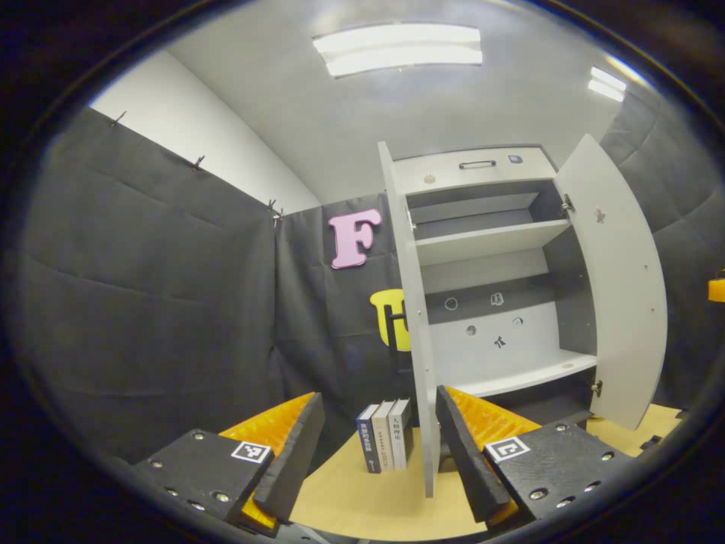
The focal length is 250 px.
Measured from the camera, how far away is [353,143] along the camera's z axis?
2063mm

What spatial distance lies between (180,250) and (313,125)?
70.21 inches

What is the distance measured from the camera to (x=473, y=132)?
5.762ft

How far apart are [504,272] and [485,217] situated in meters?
0.252

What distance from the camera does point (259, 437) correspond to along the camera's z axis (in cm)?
7.9

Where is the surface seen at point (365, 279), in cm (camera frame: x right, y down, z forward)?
(1.6, 4.3, 114.2)

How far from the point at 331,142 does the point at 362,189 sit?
36.40 inches

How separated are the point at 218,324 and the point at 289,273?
50.8 centimetres

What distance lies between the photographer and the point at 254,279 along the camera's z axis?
110.8 centimetres

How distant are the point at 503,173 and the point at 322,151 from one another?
6.861 feet

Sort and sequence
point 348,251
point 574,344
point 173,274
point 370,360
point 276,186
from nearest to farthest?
point 574,344 < point 173,274 < point 370,360 < point 348,251 < point 276,186

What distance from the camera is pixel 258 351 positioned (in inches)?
38.14

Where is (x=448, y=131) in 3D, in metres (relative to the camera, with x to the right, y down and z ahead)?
(0.794, -1.509, 1.812)

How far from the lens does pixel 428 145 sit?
80.45 inches

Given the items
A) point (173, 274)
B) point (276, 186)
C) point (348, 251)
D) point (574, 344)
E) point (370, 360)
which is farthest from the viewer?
point (276, 186)

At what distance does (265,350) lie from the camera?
3.318 ft

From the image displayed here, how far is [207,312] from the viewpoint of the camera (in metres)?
0.790

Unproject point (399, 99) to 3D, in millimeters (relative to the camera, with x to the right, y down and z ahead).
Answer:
(274, -1613, 1484)

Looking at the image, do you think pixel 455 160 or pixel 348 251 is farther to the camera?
pixel 348 251

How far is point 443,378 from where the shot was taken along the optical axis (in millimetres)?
735

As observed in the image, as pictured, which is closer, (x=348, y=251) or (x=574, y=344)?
(x=574, y=344)

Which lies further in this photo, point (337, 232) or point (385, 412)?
point (337, 232)

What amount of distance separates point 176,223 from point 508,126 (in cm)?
262.8
